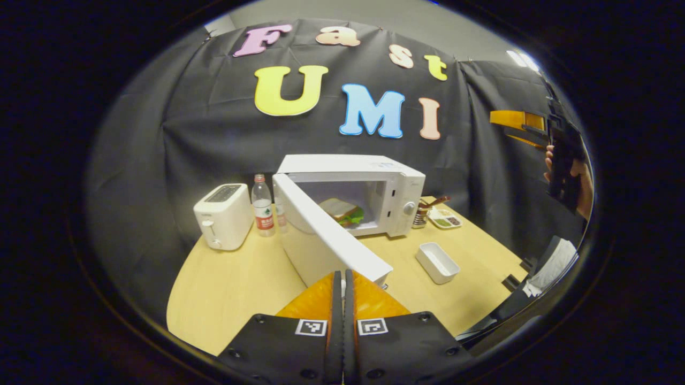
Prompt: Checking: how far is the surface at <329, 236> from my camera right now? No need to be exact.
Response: 180 mm

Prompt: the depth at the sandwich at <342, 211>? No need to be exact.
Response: 602 mm

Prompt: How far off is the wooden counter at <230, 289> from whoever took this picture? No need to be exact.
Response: 310 mm

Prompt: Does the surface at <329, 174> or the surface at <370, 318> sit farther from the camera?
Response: the surface at <329, 174>

